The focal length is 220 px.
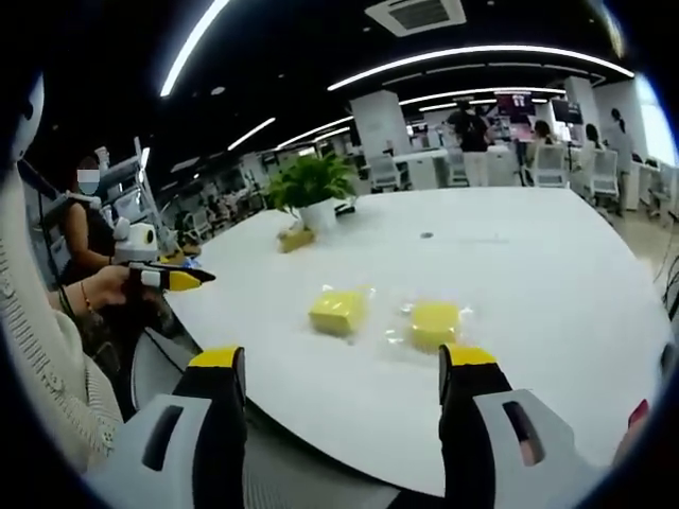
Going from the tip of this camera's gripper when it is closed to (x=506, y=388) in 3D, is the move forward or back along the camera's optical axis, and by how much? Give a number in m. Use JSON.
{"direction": "back", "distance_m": 0.079}

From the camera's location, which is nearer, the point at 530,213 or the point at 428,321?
the point at 428,321

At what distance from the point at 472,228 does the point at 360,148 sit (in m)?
5.438

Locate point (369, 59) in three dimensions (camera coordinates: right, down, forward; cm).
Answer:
(50.9, -342.7, 290.3)

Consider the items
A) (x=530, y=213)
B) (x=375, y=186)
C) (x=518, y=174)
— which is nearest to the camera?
(x=530, y=213)

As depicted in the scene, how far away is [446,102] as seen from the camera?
14.893 feet

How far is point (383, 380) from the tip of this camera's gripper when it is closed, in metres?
0.196

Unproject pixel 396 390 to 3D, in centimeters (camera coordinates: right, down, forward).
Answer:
(7.3, 18.5, 24.9)

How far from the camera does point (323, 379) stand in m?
0.300

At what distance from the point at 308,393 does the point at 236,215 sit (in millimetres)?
5526

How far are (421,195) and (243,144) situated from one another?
5.354m

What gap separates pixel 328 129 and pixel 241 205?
115.16 inches

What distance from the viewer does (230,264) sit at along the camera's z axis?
897 mm

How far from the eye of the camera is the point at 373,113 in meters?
4.885

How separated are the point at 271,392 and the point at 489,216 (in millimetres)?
771

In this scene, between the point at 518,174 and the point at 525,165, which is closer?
the point at 525,165

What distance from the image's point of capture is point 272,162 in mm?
5213

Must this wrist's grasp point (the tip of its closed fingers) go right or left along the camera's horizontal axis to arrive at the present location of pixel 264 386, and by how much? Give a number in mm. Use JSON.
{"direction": "left", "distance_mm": 137}

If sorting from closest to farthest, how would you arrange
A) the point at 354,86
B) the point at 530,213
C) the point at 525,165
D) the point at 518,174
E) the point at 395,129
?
the point at 530,213
the point at 525,165
the point at 518,174
the point at 354,86
the point at 395,129

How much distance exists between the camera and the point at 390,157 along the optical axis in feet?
10.668

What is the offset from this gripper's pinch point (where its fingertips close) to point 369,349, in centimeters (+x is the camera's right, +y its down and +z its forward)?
(3.4, 10.1, 20.4)

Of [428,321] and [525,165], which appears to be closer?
[428,321]

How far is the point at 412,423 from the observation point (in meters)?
0.198

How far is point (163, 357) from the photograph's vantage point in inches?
9.87

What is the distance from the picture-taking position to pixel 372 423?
0.213m

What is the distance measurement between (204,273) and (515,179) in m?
3.414

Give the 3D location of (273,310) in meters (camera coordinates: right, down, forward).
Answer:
(-0.162, 0.140, 0.504)
